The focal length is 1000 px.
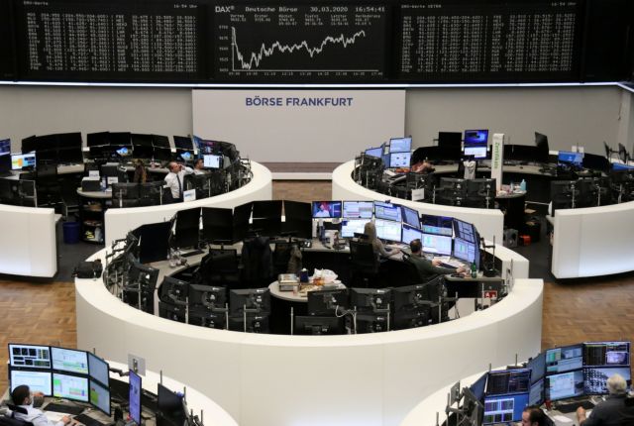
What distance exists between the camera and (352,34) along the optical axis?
18812 millimetres

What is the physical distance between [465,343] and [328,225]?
4.15 metres

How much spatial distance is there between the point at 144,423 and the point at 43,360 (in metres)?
1.08

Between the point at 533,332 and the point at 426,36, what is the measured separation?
999 centimetres

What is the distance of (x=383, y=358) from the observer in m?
8.72

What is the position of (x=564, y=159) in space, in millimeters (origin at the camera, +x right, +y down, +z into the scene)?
(4148, -906, 16766)

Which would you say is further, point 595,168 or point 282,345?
point 595,168

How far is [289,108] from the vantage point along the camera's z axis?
1933cm

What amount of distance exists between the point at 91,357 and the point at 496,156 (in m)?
9.06

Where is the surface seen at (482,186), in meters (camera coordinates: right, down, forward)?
(2.33, -0.37, 14.05)

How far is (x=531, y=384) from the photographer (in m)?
7.81

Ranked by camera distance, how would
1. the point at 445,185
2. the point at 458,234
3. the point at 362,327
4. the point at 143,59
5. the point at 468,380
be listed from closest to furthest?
the point at 468,380, the point at 362,327, the point at 458,234, the point at 445,185, the point at 143,59

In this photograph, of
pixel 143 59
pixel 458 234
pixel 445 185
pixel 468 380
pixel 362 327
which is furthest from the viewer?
pixel 143 59

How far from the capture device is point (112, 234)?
13.0 m

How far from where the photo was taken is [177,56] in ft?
62.0

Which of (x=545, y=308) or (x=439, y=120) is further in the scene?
(x=439, y=120)

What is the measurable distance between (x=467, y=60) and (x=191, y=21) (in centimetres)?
525

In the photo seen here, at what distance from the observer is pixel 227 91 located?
62.8ft

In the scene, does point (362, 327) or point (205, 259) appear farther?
point (205, 259)

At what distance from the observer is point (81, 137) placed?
1791 cm

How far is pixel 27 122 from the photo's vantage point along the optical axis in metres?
19.5

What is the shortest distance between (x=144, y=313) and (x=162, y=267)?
230 centimetres

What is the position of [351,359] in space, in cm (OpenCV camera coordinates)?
(30, 126, 865)
